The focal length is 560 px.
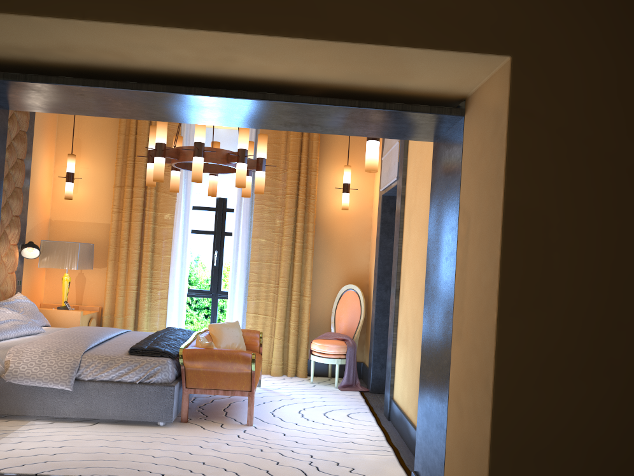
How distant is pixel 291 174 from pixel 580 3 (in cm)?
471

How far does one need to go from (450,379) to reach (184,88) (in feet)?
6.15

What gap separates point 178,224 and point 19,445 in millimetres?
3361

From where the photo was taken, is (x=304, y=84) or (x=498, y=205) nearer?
(x=498, y=205)

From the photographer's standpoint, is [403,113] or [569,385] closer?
[569,385]

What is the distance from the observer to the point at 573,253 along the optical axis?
2193 mm

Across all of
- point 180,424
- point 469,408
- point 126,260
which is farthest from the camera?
point 126,260

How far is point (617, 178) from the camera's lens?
87.3 inches

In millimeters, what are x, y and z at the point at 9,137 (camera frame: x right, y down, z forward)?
(-2997, -973, 5506)

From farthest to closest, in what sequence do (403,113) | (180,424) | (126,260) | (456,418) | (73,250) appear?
(126,260) > (73,250) > (180,424) > (403,113) > (456,418)

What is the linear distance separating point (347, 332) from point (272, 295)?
995 mm

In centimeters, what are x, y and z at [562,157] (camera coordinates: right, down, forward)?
(95, -31, 221)

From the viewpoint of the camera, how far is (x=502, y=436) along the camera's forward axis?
2144mm

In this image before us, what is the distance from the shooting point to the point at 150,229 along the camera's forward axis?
21.8 ft

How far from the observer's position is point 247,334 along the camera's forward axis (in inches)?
235

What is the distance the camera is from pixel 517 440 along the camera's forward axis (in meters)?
2.15

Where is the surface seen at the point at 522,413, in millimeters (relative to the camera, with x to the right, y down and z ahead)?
(789, 673, 2152)

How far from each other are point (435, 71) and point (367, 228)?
4.61 meters

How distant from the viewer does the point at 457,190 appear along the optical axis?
2.78 m

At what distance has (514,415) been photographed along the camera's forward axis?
84.6 inches

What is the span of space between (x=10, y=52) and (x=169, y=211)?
13.9 ft

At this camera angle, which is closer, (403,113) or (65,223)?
(403,113)

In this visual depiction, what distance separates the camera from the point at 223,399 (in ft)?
17.6
